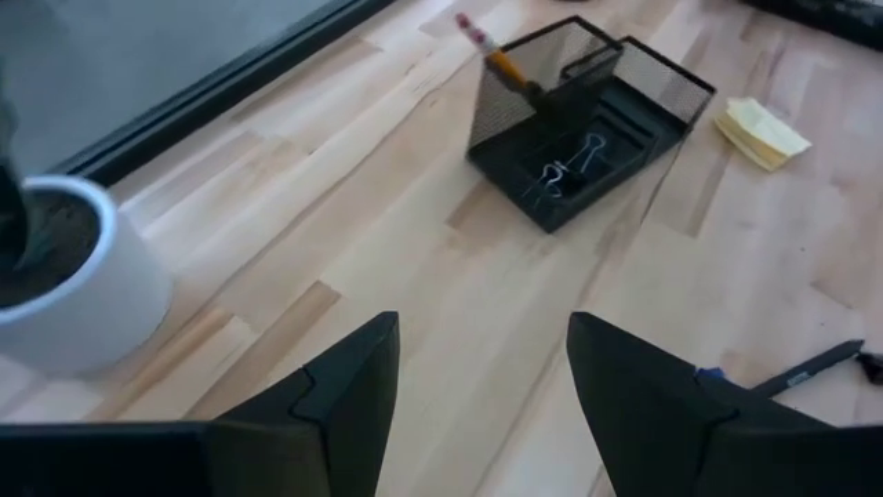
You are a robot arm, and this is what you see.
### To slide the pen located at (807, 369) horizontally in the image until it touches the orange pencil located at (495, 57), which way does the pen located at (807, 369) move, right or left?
left

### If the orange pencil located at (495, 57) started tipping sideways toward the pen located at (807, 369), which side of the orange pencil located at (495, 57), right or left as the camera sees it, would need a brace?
right

